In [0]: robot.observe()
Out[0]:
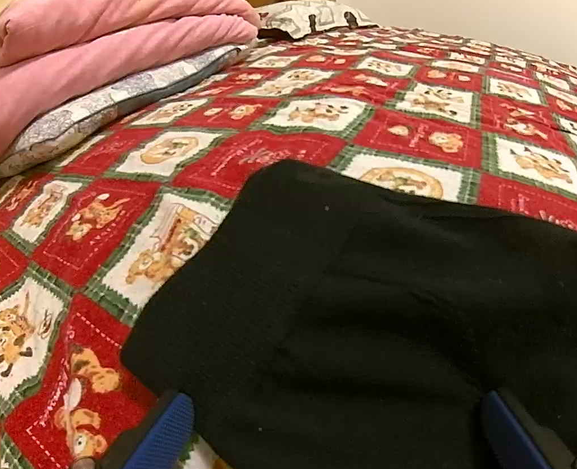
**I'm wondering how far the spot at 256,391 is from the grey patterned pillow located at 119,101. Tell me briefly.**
It comes to 42.9 centimetres.

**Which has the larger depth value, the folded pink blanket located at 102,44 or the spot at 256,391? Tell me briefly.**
The folded pink blanket located at 102,44 is more distant.

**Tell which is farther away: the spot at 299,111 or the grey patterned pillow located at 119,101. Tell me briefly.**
The more distant is the grey patterned pillow located at 119,101.

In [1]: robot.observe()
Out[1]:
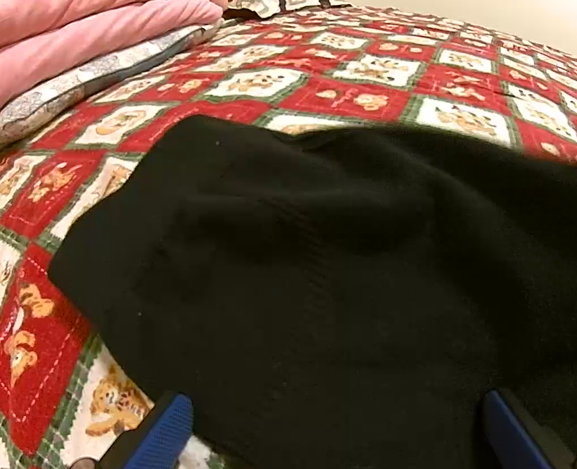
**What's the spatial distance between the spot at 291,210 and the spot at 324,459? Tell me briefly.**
About 8.3 centimetres, straight-line.

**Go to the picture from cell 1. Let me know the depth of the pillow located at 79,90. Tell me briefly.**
It's 39.3 centimetres away.

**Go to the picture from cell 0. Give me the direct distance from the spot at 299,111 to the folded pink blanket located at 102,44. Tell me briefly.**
Best guess: 30.9 centimetres.

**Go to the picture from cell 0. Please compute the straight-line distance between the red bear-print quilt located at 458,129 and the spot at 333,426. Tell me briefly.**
It comes to 26.9 centimetres.

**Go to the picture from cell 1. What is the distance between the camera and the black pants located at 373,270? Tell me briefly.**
Close to 11.5 centimetres.

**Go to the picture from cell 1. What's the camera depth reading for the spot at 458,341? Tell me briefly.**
Somewhere near 9.8 centimetres.

